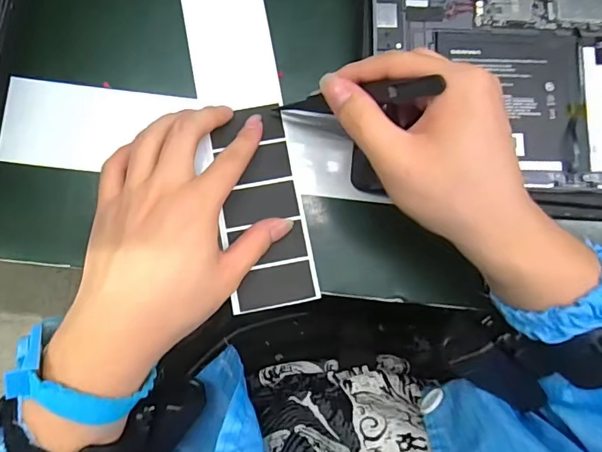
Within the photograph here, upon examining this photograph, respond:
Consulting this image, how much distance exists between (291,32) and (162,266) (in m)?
0.18

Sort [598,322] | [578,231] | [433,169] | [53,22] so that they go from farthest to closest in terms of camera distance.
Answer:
[578,231]
[53,22]
[598,322]
[433,169]

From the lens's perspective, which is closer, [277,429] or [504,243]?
[504,243]

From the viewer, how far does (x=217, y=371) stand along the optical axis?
36.1 centimetres

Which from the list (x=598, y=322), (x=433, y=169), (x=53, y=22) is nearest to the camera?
(x=433, y=169)

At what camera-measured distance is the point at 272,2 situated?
305 mm

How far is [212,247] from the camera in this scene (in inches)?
9.86

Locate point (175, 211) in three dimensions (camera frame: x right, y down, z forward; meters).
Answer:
(-0.068, -0.008, 0.239)

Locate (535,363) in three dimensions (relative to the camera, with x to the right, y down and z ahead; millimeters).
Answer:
(132, 77, 288)

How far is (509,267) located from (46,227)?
0.28m

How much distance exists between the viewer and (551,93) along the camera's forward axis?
30.6 centimetres

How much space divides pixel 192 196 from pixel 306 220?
0.293 ft

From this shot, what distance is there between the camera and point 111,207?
0.25m

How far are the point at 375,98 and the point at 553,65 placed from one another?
144 mm

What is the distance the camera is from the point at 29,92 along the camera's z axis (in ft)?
0.91

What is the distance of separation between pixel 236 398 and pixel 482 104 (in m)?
0.22

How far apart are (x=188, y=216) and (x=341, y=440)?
7.13 inches

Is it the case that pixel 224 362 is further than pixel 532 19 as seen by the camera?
Yes

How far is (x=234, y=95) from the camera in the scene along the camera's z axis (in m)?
0.30

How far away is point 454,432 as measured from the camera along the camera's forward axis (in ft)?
0.97

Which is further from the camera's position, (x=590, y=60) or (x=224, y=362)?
(x=224, y=362)

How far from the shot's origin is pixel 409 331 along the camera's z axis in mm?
450

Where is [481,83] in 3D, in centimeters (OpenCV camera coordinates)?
(8.4, -6.8, 22.0)
